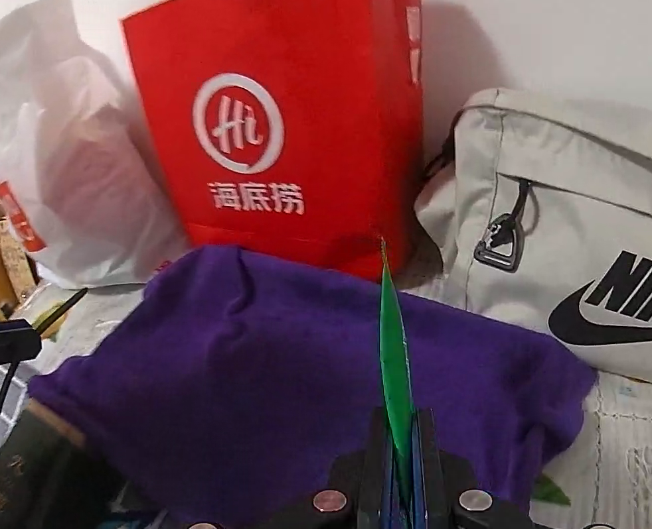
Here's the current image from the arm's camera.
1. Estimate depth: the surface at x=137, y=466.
22.6 cm.
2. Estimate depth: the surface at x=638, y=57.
25.5 cm.
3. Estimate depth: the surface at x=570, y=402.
20.6 cm.
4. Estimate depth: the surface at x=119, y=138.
39.5 cm.
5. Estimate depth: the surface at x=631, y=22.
24.1 cm.
